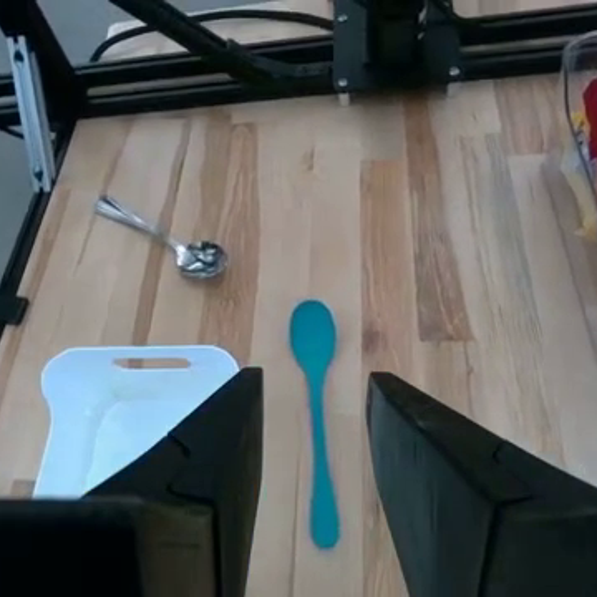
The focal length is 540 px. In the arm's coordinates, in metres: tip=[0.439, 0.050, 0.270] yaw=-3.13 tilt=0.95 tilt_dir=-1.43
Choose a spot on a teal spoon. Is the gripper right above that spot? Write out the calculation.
Teal spoon: pixel (312, 330)
Going straight down, the gripper lands at: (361, 564)
Gap right in the image ≈ -0.022 m
Gap up in the image ≈ 0.164 m
Image right, in the arm's axes = (cos(yaw), sin(yaw)) = (cos(-3.13), sin(-3.13)) = (-1.000, -0.012)
Image up, in the arm's axes = (-sin(yaw), cos(yaw)) = (0.012, -1.000)
Move = gap right × image right + gap up × image up = -0.022 × (-1.000, -0.012) + 0.164 × (0.012, -1.000) = (0.024, -0.164) m
Target = tip + move = (0.439, 0.050) + (0.024, -0.164) = (0.463, -0.114) m
Length of the move = √(0.024² + (-0.164)²) = 0.166 m
Lined up (within 0.02 m)? 0.166 ≥ 0.02, so no
